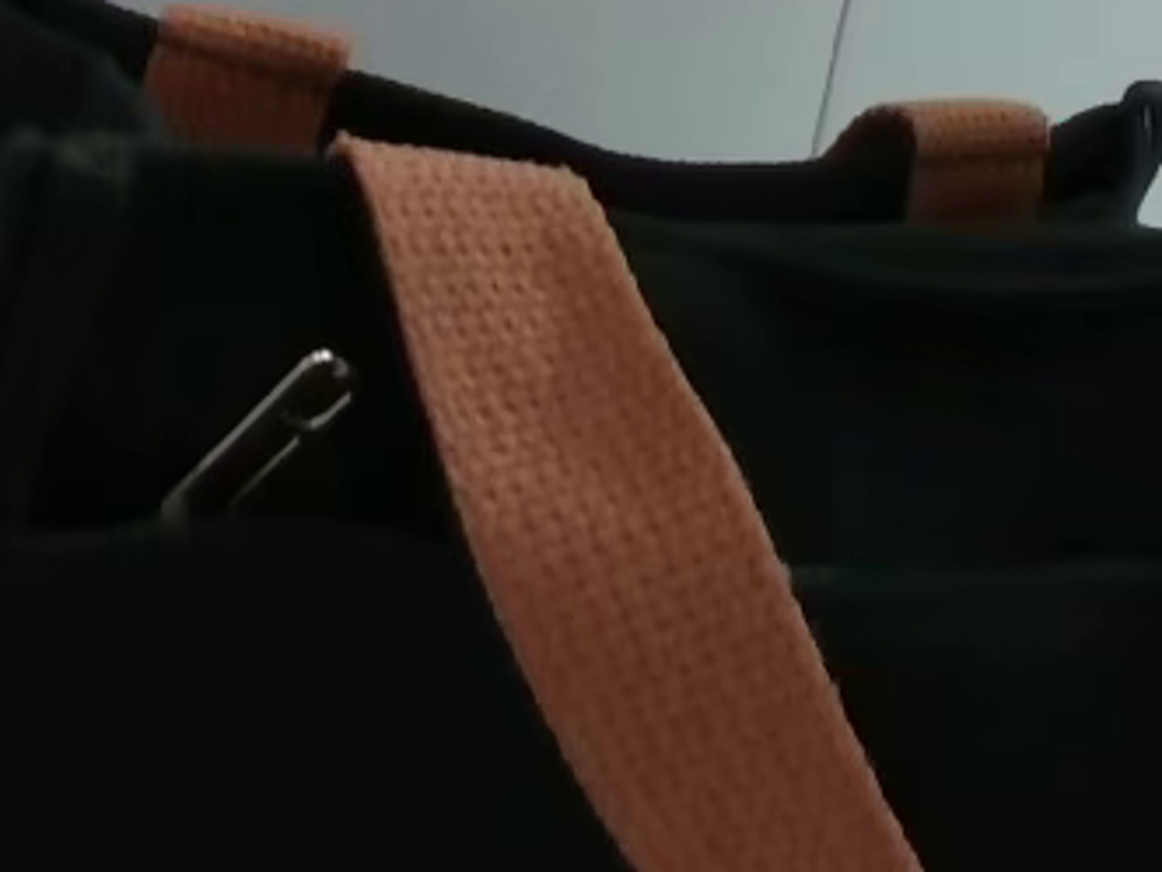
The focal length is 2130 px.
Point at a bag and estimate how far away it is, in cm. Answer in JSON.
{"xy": [761, 618], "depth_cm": 20.9}
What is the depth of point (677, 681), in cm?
20.6
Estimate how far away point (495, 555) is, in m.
0.203
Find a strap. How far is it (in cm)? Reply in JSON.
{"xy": [628, 565], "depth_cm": 20.6}
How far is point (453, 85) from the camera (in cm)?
54.6
